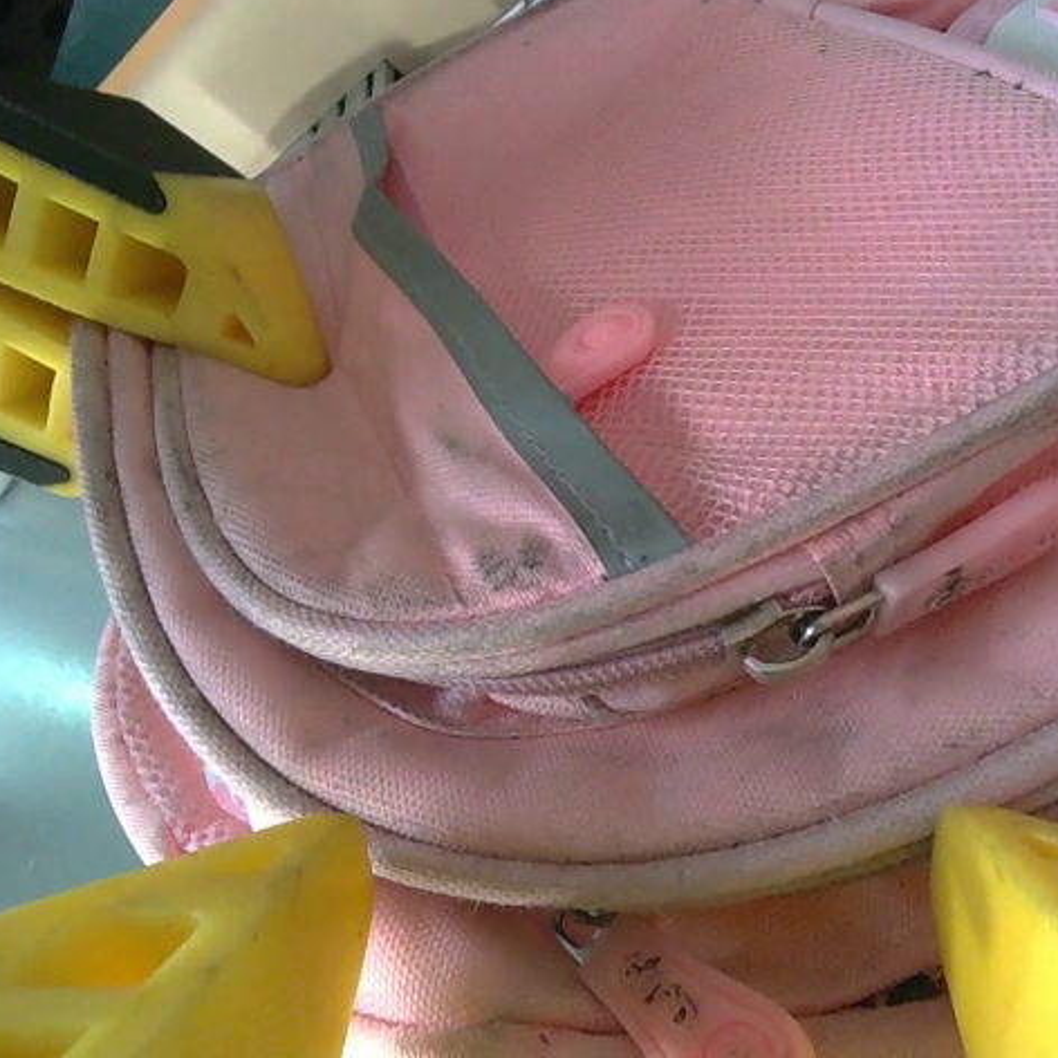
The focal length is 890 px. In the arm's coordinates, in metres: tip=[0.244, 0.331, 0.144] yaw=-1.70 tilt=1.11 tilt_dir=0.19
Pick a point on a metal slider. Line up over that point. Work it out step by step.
Metal slider: at (808, 633)
Where the gripper would land: (646, 856)
Error right in the image ≈ 0.023 m
Error up in the image ≈ 0.017 m
Image right, in the arm's axes = (cos(yaw), sin(yaw)) = (cos(-1.70), sin(-1.70)) = (-0.129, -0.992)
Image up, in the arm's axes = (-sin(yaw), cos(yaw)) = (0.992, -0.129)
Move = error right · image right + error up · image up = 0.023 · (-0.129, -0.992) + 0.017 · (0.992, -0.129) = (0.014, -0.025) m
Goal = tip + move = (0.244, 0.331) + (0.014, -0.025) = (0.258, 0.306) m
Length of the move = √(0.014² + (-0.025)²) = 0.029 m
Lined up before the move (within 0.02 m)? 0.029 ≥ 0.02, so no
